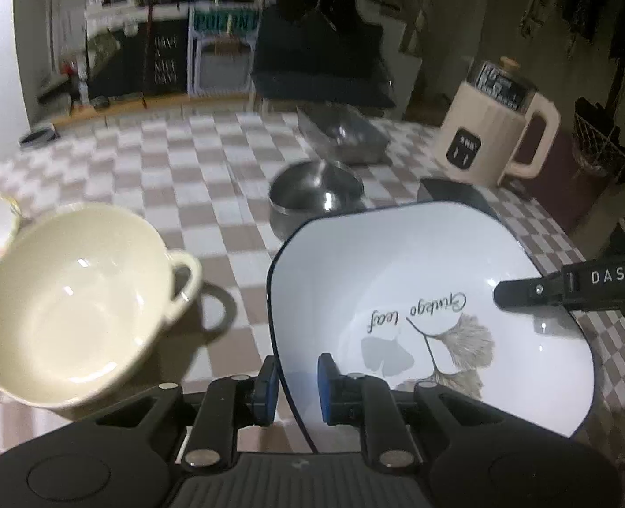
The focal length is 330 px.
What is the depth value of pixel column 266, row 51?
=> Looking through the camera, pixel column 266, row 51 is about 163 cm away.
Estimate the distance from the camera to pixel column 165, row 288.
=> The distance between the camera and pixel column 165, row 288 comes out to 21 cm.
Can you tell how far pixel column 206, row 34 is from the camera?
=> In this image, the depth of pixel column 206, row 34 is roughly 149 cm.
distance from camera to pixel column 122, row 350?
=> Pixel column 122, row 350 appears at a camera distance of 22 cm.
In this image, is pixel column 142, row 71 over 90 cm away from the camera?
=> Yes.
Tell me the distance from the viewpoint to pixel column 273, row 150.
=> In camera coordinates, pixel column 273, row 150 has a depth of 46 cm.
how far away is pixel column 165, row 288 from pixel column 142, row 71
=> Pixel column 165, row 288 lies at a distance from pixel column 142, row 71 of about 195 cm.
